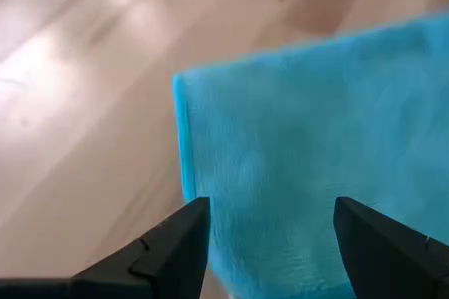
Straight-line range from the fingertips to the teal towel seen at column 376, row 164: 68 millimetres.
